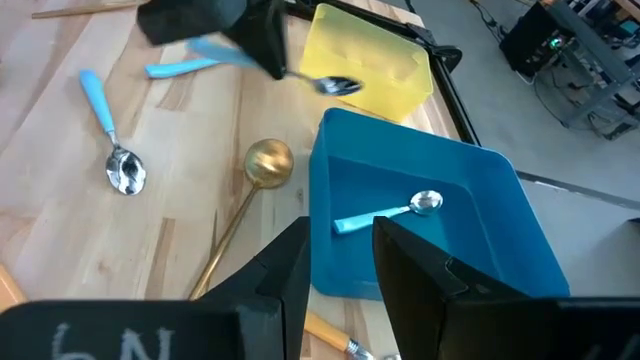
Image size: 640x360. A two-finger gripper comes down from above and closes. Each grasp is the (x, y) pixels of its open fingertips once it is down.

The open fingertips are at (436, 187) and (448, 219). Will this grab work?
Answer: No

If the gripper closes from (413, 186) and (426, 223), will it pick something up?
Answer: Yes

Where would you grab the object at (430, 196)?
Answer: [[415, 189], [423, 221]]

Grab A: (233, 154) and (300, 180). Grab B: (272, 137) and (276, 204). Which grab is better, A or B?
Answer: B

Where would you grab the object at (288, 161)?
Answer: [[265, 202], [267, 136]]

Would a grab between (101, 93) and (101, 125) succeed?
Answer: No

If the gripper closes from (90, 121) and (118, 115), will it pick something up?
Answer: Yes

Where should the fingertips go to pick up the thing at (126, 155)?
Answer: [[87, 127], [125, 119]]

